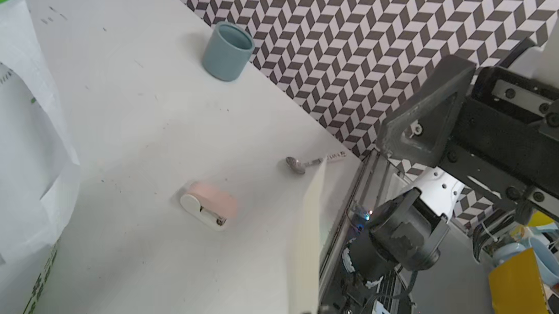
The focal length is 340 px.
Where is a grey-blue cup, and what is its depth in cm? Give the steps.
Position in the image: (230, 47)
Opposite edges: (216, 77), (239, 26)
Apparent size = √((239 − 216)² + (77 − 26)²) = 56 px
Actual size ≈ 10.2 cm
Distance from the camera = focal length × actual size / apparent size = 340 × 10.2 / 56 = 61.9 cm
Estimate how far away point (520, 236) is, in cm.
71.5
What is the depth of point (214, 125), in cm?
54.7
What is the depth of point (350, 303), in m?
0.452
